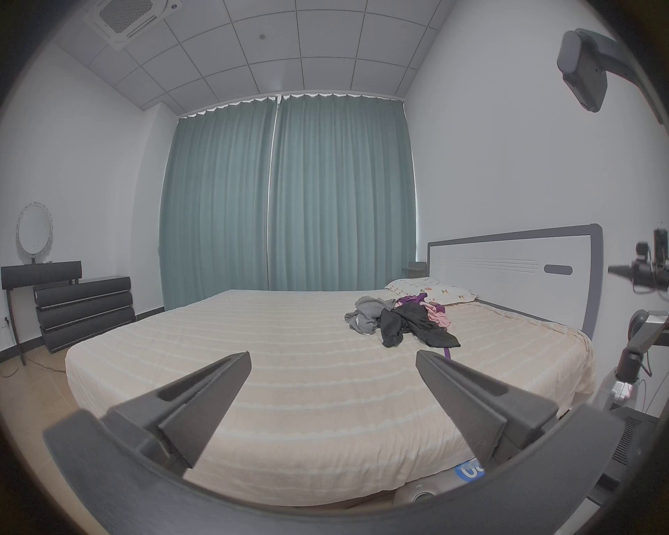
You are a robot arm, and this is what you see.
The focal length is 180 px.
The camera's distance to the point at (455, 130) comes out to 1.08 m.
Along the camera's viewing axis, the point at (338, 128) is 1.87 m out.
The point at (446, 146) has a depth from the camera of 1.24 m.
